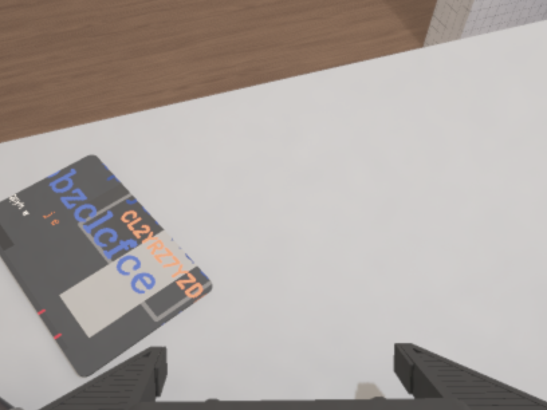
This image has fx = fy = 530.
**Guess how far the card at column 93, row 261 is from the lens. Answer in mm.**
191

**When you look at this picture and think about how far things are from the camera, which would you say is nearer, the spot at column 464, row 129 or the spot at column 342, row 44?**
spot at column 464, row 129

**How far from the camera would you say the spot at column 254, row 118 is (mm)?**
244

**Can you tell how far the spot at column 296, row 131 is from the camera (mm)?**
239

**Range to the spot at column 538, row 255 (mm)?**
203

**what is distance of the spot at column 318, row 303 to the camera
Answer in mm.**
185

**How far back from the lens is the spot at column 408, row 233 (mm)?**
206

